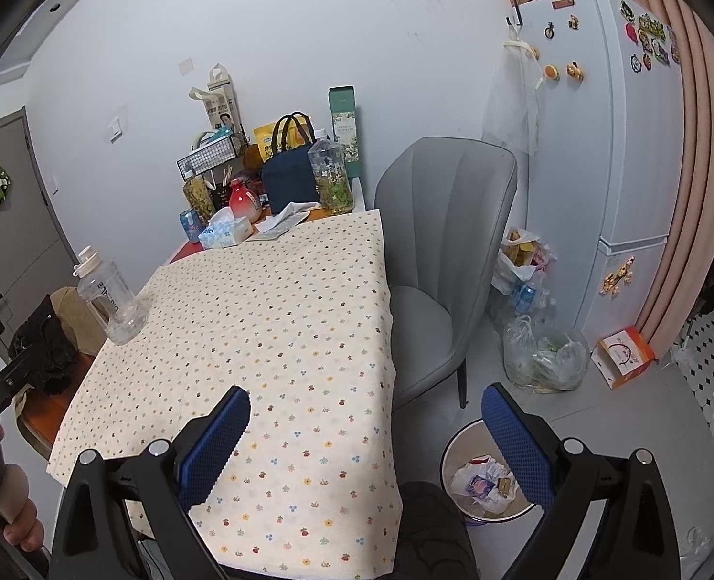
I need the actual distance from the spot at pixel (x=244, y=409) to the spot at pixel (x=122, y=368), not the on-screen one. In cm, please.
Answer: Roughly 55.9 centimetres
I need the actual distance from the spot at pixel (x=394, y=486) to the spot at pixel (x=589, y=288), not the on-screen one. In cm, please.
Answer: Roughly 98.0 centimetres
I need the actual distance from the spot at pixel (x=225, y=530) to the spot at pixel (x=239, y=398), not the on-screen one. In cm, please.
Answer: Roughly 24.7 centimetres
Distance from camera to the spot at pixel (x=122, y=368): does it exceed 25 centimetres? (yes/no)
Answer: Yes
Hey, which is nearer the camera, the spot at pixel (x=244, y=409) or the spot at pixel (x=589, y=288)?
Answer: The spot at pixel (x=244, y=409)
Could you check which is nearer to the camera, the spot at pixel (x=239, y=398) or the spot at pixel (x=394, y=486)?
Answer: The spot at pixel (x=239, y=398)
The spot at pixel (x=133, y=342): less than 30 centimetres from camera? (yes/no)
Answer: No
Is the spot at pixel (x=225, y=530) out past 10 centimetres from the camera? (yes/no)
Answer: Yes
